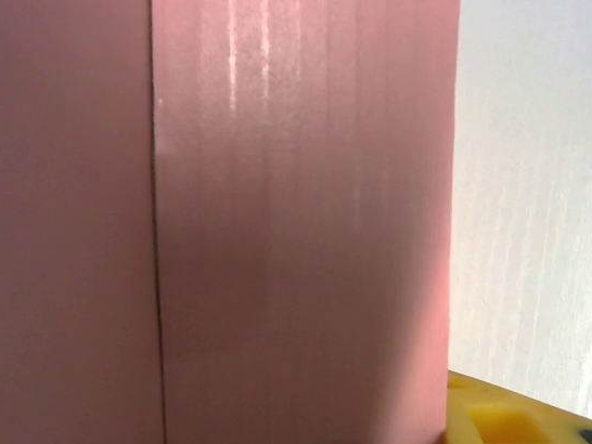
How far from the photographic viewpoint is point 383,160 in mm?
54

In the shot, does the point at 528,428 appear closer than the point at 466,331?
Yes

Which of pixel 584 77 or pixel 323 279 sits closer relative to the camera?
pixel 323 279

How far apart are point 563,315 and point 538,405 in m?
0.115

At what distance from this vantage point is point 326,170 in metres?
0.053

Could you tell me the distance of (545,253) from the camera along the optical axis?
16.7cm

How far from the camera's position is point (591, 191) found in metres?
0.164

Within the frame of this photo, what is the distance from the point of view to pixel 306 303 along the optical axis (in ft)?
0.176

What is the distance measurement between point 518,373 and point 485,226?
0.196 feet

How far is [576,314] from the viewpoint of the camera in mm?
162

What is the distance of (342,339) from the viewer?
5.5 centimetres

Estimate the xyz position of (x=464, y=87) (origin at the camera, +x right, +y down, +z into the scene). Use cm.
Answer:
(7.4, -5.9, 18.5)

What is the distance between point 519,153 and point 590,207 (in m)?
0.034

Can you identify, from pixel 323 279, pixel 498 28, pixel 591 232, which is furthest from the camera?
pixel 498 28

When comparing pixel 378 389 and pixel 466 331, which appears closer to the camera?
pixel 378 389

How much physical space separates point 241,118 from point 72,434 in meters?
0.042

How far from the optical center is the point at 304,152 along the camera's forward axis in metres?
0.052

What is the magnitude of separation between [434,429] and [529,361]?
0.436 feet

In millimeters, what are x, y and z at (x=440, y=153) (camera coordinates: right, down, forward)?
(19, -9, 56)

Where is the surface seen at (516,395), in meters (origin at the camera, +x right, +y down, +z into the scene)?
(0.038, 0.030, 0.072)

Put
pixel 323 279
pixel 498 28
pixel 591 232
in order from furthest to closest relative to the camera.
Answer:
pixel 498 28 > pixel 591 232 > pixel 323 279

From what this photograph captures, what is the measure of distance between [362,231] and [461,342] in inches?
5.61

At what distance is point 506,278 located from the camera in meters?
0.171
